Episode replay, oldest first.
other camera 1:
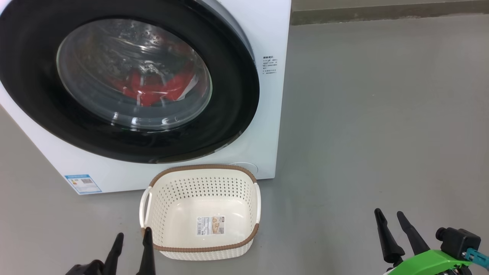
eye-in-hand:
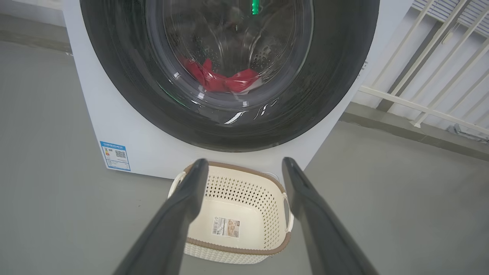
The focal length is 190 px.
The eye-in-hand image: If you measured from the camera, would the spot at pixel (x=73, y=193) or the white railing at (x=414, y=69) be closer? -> the spot at pixel (x=73, y=193)
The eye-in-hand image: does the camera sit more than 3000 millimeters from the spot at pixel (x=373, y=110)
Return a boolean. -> false
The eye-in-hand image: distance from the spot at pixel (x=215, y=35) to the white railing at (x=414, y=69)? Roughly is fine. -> about 1399 millimeters
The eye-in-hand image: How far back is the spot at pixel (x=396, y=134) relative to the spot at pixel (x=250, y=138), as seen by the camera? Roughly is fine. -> about 864 millimeters
